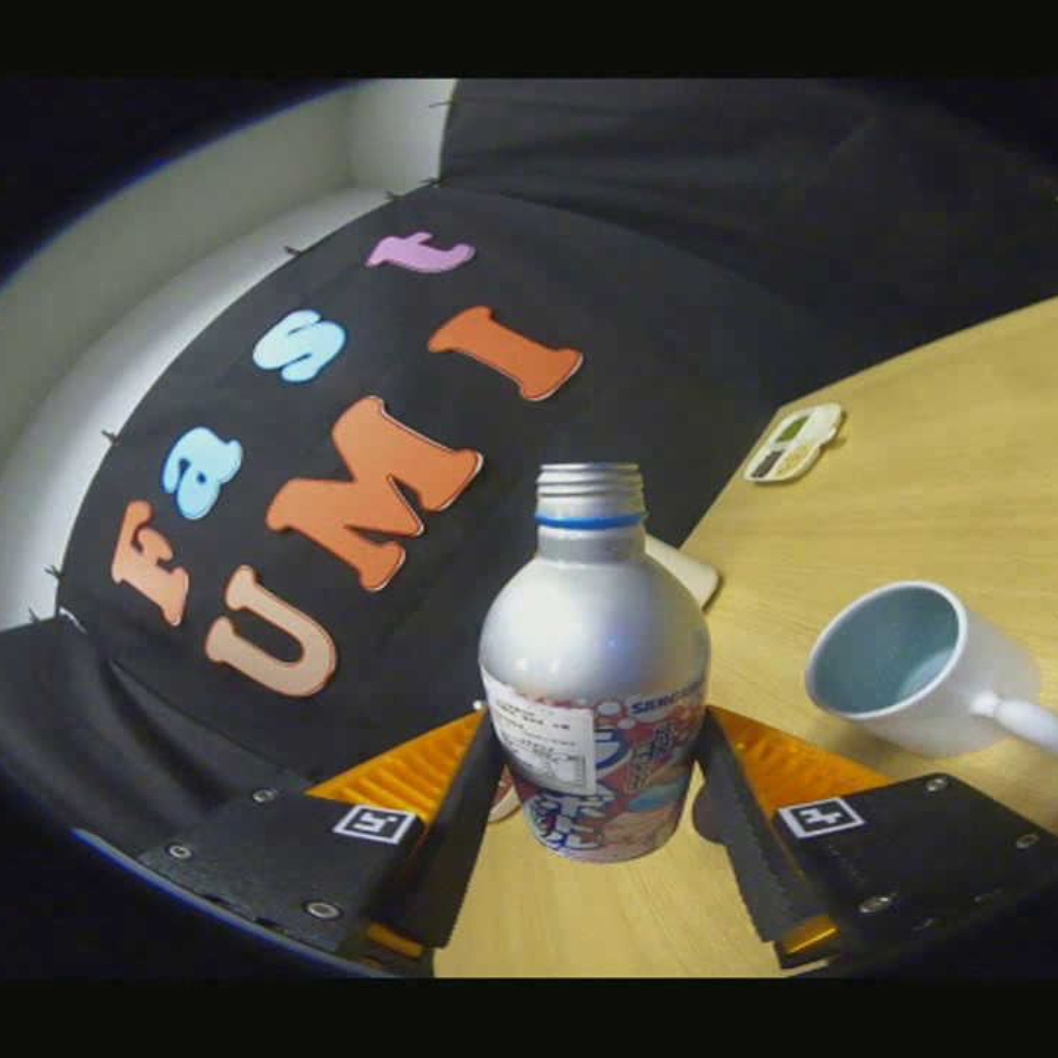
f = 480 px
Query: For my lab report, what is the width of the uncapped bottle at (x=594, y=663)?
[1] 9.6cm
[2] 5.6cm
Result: 2
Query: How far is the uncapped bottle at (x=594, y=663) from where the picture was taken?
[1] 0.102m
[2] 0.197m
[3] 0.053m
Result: 1
